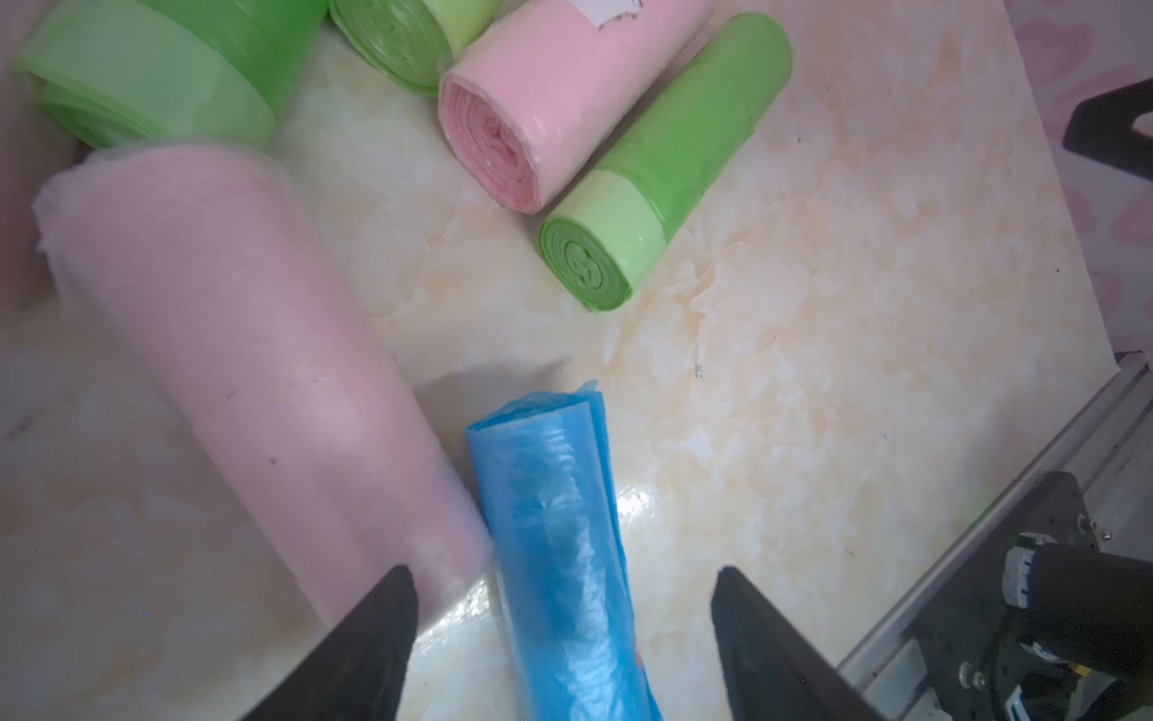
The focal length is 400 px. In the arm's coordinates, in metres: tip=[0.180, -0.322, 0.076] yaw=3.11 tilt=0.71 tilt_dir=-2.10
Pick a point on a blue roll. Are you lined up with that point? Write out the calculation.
Blue roll: pixel (538, 446)
Going straight down, the gripper lands at: (531, 554)
Offset right in the picture: about 0.001 m
Offset up in the picture: about 0.029 m
Picture right, in the arm's axes = (cos(yaw), sin(yaw)) = (cos(3.11), sin(3.11)) = (-1.000, 0.032)
Picture up, in the arm's axes = (-sin(yaw), cos(yaw)) = (-0.032, -1.000)
Move = offset right * picture right + offset up * picture up = 0.001 * (-1.000, 0.032) + 0.029 * (-0.032, -1.000) = (-0.002, -0.029) m
Goal = tip + move = (0.180, -0.322) + (-0.002, -0.029) = (0.178, -0.351) m
Length of the move = sqrt((-0.002)^2 + (-0.029)^2) = 0.029 m
Lined up (within 0.02 m)? 0.029 >= 0.02, so no
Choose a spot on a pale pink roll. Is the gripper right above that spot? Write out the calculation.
Pale pink roll: pixel (182, 238)
Going straight down, the gripper lands at: (531, 554)
Offset right in the picture: about -0.087 m
Offset up in the picture: about 0.075 m
Picture right, in the arm's axes = (cos(yaw), sin(yaw)) = (cos(3.11), sin(3.11)) = (-1.000, 0.032)
Picture up, in the arm's axes = (-sin(yaw), cos(yaw)) = (-0.032, -1.000)
Move = offset right * picture right + offset up * picture up = -0.087 * (-1.000, 0.032) + 0.075 * (-0.032, -1.000) = (0.085, -0.078) m
Goal = tip + move = (0.180, -0.322) + (0.085, -0.078) = (0.265, -0.400) m
Length of the move = sqrt(0.085^2 + (-0.078)^2) = 0.115 m
Lined up (within 0.02 m)? 0.115 >= 0.02, so no
